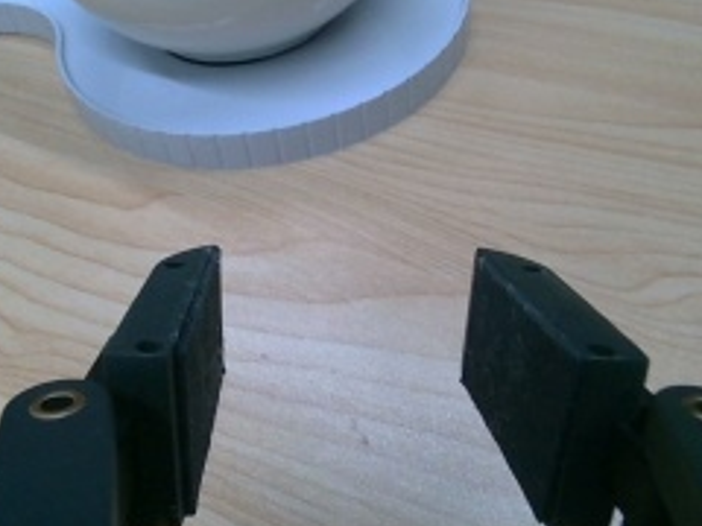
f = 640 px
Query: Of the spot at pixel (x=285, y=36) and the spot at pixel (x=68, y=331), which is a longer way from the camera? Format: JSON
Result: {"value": "spot at pixel (x=285, y=36)"}
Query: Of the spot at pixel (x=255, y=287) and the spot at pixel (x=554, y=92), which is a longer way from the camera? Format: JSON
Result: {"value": "spot at pixel (x=554, y=92)"}
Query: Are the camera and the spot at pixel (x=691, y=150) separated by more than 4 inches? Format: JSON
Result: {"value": true}
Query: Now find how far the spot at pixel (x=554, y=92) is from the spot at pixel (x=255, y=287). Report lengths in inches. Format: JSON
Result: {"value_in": 5.0}
